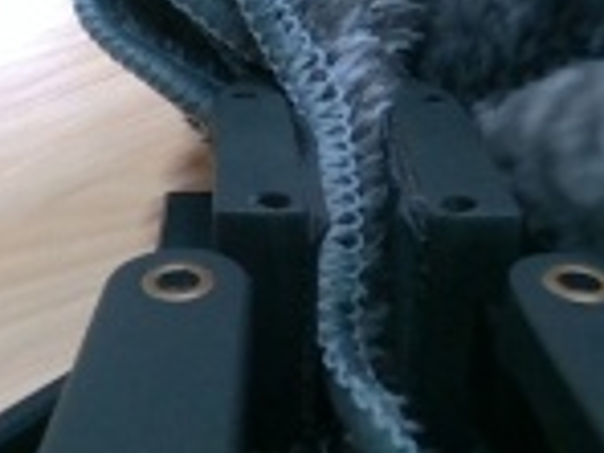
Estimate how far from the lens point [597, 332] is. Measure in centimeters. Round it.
7 cm

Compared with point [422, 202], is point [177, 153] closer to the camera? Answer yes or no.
no

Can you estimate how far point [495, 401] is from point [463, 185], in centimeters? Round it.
2 cm

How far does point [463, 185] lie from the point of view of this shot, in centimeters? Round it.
9 cm

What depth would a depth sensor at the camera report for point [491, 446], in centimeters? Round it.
8 cm

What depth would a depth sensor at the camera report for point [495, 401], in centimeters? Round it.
8 cm

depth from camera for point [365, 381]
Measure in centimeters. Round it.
9 cm

